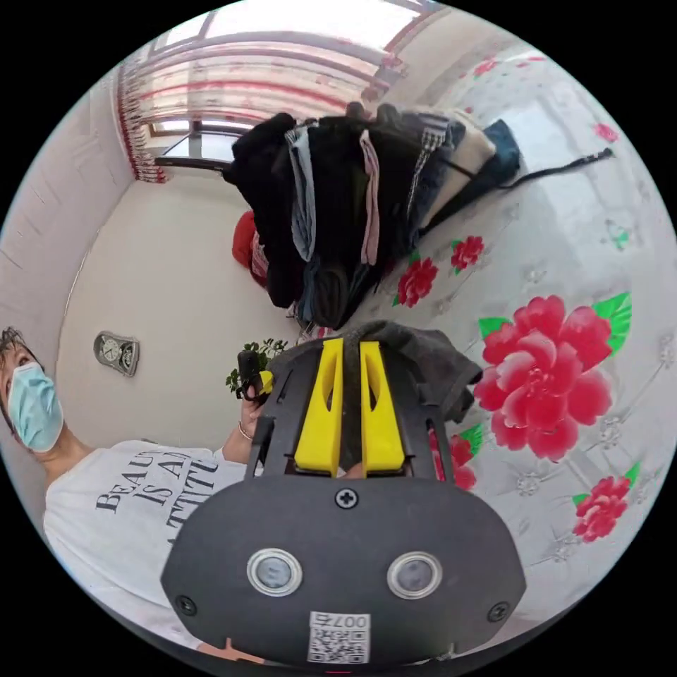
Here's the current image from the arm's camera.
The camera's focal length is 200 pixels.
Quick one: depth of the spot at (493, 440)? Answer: 18.6 cm
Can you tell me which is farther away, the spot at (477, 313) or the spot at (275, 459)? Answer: the spot at (477, 313)
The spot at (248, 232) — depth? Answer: 111.4 cm
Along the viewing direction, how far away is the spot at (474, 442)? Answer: 20.9 cm
